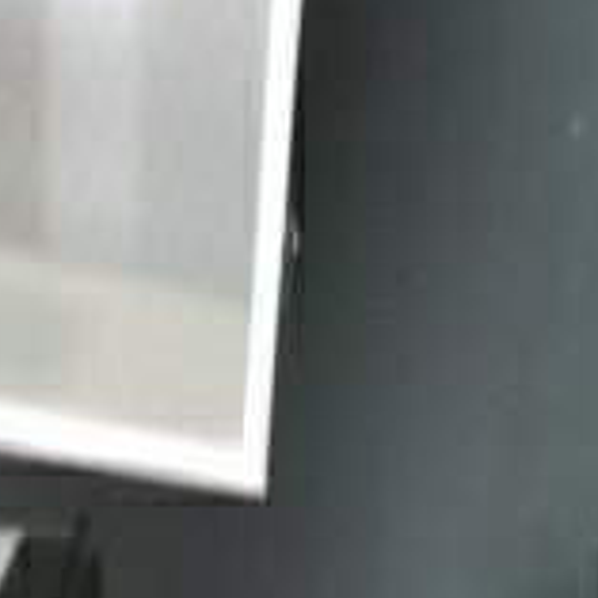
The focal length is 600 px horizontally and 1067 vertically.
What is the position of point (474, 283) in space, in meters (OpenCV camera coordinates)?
(0.045, -0.002, 0.153)

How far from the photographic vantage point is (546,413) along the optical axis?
0.16 m

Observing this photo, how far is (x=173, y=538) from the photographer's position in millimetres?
168

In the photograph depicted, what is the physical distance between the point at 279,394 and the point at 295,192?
31 mm

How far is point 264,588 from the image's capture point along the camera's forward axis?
172 mm

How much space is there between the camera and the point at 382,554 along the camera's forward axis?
0.557ft

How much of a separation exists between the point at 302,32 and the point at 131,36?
39mm

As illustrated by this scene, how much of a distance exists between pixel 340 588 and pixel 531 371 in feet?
0.20

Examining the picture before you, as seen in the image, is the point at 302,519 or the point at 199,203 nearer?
the point at 199,203

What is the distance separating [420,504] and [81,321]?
9.2cm

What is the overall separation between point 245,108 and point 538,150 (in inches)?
2.81

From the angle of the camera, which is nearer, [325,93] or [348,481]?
[325,93]

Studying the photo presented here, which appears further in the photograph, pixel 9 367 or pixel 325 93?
pixel 325 93

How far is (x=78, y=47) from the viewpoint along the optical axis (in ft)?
0.45

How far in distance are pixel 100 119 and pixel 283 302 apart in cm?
5.0

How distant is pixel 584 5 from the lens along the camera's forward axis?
0.14m

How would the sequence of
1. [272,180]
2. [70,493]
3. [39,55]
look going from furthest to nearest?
1. [70,493]
2. [39,55]
3. [272,180]

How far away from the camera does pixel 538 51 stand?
140mm

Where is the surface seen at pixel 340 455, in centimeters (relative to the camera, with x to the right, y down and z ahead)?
(1.1, 2.4, 16.3)

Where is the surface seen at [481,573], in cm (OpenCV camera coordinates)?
(5.2, 4.4, 17.1)

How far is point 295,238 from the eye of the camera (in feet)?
0.49

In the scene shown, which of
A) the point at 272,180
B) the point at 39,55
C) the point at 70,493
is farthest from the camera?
the point at 70,493

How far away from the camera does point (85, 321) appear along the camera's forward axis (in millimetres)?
131
